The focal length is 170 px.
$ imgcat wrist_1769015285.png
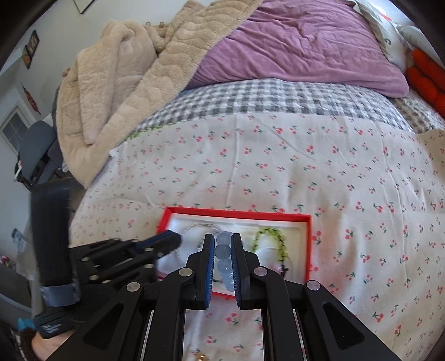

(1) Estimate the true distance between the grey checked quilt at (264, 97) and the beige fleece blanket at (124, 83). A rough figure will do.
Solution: 60 cm
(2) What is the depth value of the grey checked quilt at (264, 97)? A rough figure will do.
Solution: 32 cm
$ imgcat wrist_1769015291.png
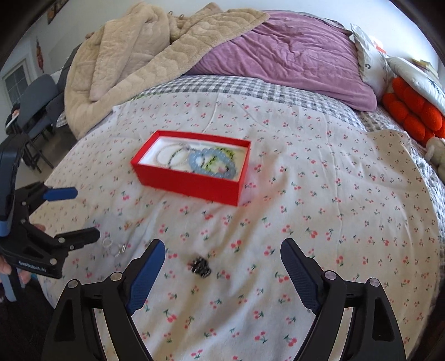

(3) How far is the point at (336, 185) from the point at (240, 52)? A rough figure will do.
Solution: 59 cm
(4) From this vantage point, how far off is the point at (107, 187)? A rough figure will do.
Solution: 28 cm
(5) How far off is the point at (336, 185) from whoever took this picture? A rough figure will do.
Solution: 26 cm
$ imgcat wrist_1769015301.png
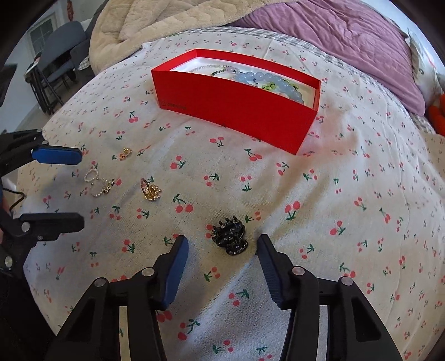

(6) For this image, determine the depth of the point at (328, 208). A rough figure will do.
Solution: 12 cm
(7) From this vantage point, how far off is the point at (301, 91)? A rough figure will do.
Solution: 15 cm
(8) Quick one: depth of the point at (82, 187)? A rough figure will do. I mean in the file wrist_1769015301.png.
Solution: 14 cm
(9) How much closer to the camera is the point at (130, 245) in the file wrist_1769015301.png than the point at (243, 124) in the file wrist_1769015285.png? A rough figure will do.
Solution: 18 cm
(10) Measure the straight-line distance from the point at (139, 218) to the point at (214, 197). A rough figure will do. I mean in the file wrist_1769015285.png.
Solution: 15 cm
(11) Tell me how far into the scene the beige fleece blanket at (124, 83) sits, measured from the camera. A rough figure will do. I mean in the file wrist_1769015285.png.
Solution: 52 cm
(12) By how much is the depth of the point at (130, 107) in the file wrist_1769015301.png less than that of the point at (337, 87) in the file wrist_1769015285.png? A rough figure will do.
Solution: 13 cm
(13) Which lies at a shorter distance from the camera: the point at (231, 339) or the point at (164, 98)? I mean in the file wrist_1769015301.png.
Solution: the point at (231, 339)
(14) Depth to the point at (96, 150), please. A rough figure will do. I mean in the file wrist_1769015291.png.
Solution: 37 cm
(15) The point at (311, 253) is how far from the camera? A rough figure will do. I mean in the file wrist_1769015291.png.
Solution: 20 cm
